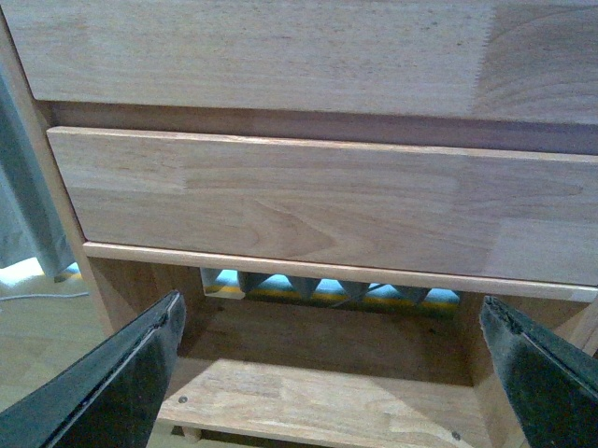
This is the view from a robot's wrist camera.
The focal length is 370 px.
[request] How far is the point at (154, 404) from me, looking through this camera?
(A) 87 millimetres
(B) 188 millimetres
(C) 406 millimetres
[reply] (A)
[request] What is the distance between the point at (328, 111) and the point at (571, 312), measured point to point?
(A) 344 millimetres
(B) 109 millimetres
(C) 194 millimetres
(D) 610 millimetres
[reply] (A)
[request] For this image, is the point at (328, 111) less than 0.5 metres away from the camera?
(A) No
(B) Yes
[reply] (B)
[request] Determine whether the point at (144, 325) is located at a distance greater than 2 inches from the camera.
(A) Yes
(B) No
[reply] (A)
